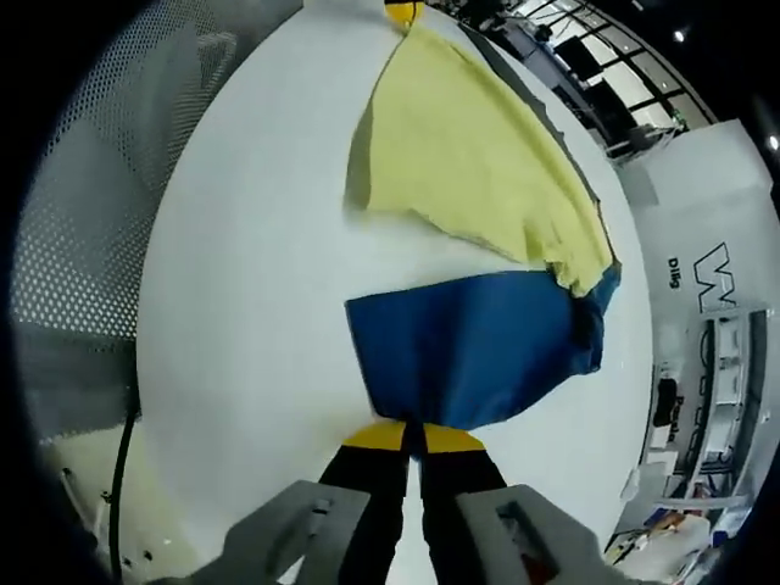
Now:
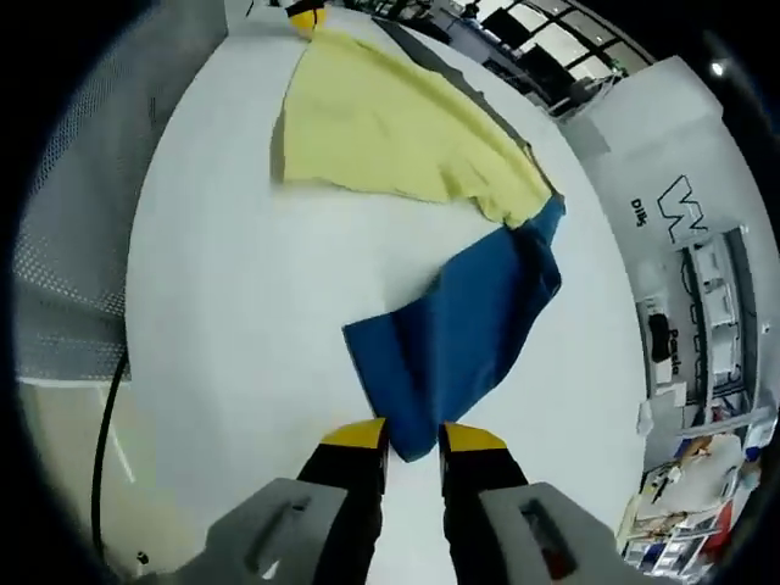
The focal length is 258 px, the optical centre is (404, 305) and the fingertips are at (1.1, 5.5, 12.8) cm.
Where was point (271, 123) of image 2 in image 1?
[351, 127]
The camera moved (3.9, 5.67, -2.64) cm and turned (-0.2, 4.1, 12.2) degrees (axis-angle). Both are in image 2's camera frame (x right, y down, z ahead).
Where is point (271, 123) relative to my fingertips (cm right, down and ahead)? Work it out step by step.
Match in image 1: (351, 127)
Lens distortion: too large to triangulate
Estimated depth ≈ 13.9 cm
Right of the camera ≈ -10.1 cm
Down from the camera ≈ -13.8 cm
Offset = (right, down, depth) - fingertips = (-10.1, -13.8, 13.9) - (1.1, 5.5, 12.8) = (-11.2, -19.3, 1.1) cm
Between the fingers? no
